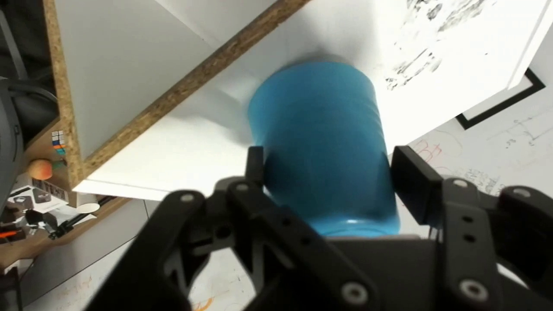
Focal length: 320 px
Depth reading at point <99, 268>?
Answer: 138 cm.
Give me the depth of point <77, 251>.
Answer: 148 cm.
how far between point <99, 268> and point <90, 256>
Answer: 9 cm.
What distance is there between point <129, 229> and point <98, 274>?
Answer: 23 cm.
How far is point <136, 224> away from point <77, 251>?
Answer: 38 cm.
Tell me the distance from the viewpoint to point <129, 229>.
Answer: 138 cm.
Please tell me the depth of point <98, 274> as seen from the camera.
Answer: 136 cm.
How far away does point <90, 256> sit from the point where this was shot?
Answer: 143 cm.
